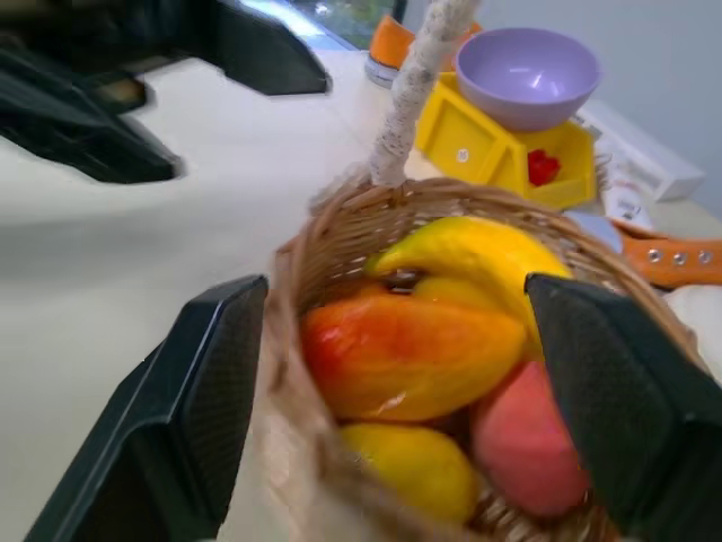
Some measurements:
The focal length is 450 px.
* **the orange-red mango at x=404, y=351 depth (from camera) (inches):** 7.1
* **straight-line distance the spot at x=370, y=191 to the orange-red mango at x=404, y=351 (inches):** 3.4
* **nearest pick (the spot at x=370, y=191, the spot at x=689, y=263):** spot at x=370, y=191
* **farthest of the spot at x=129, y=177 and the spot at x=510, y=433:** spot at x=510, y=433
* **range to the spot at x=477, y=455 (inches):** 8.2
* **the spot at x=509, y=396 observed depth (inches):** 7.9
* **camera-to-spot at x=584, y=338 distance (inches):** 3.1
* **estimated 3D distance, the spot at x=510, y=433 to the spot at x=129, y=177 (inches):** 7.2
